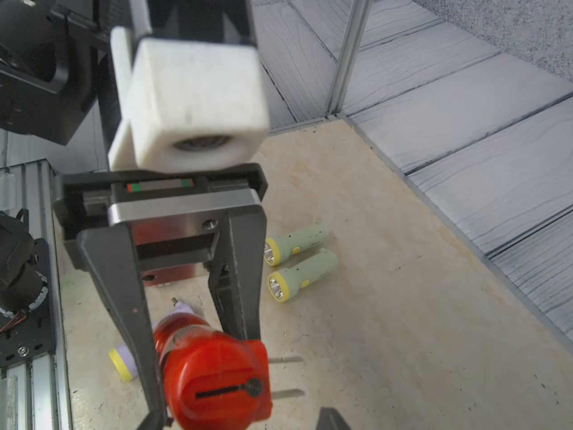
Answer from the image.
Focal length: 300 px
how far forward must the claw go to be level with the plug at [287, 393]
Around 217 millimeters to go.

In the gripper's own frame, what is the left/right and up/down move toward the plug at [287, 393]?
The gripper should go 54 millimeters to the right and 260 millimeters down.

